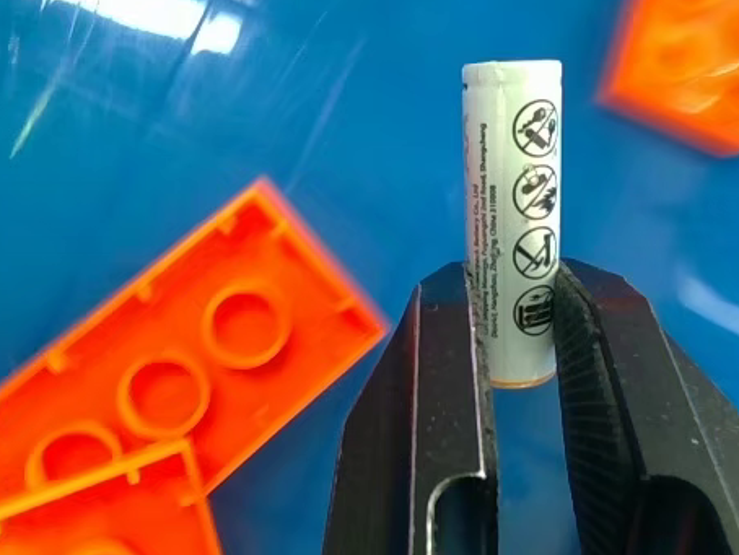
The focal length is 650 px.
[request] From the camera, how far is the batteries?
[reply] Around 9.2 centimeters
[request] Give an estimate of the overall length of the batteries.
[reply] Around 4.8 centimeters
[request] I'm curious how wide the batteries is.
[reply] Around 1.4 centimeters
